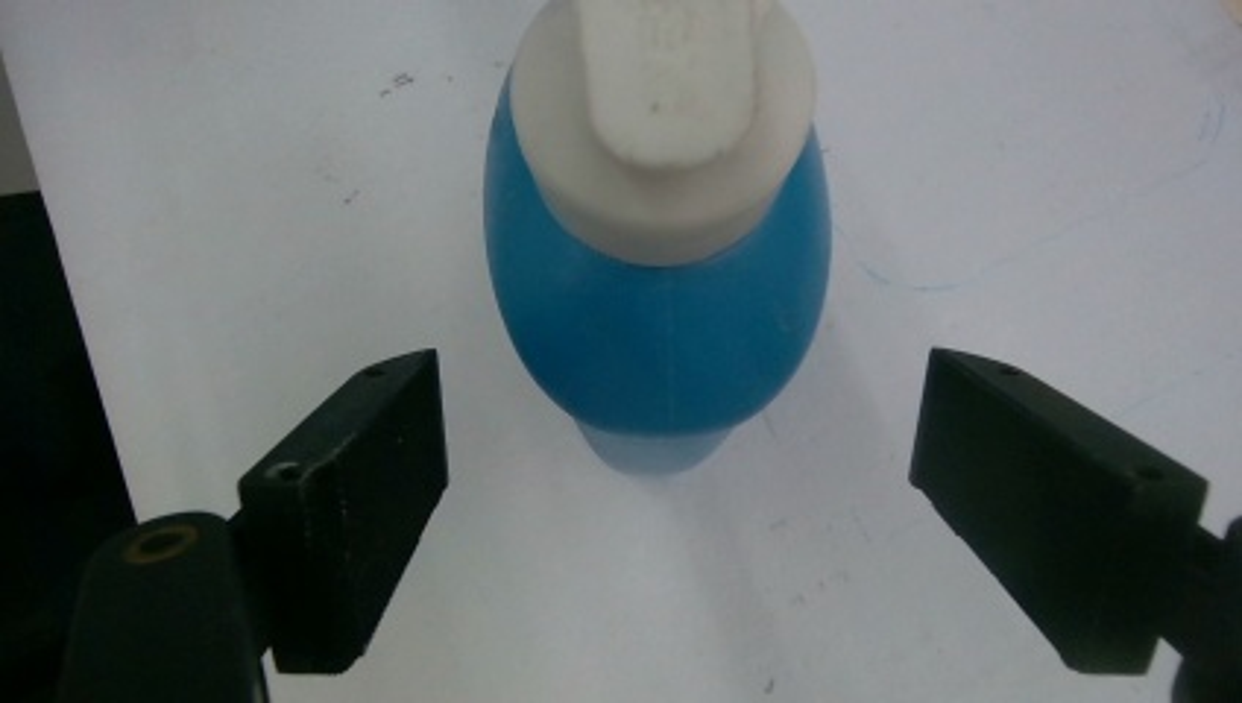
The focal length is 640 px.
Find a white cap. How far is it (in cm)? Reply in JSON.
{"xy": [660, 89], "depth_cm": 5.9}
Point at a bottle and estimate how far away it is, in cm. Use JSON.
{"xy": [657, 191], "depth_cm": 6.3}
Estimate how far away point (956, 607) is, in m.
0.230
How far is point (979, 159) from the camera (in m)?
0.266
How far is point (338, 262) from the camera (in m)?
0.264
